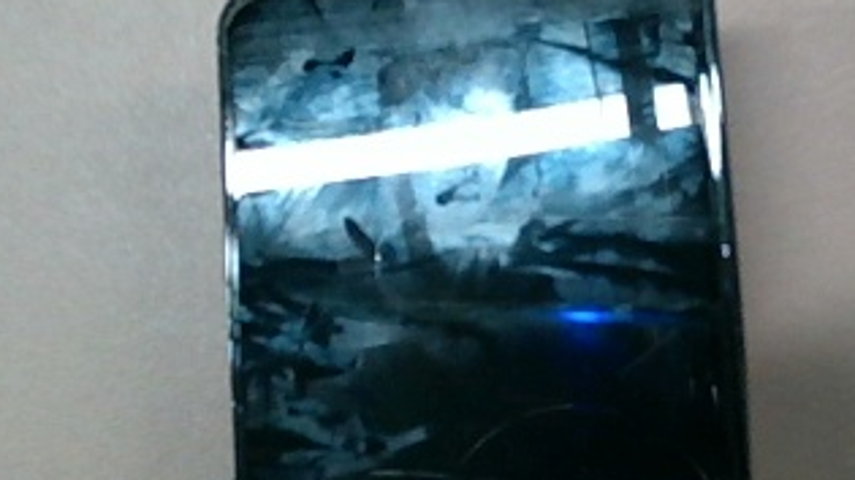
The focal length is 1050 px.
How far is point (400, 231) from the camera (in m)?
0.144
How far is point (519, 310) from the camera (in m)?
0.143
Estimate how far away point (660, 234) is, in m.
0.144
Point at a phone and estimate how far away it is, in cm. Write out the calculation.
Pixel: (484, 305)
Endpoints: (235, 391), (742, 367)
Size in pixels = sqrt((742 - 235)^2 + (391 - 367)^2) = 508 px
Real size ≈ 6.9 cm
Distance from the camera = focal length * real size / size in pixels = 1050 * 6.9 / 508 = 14.3 cm
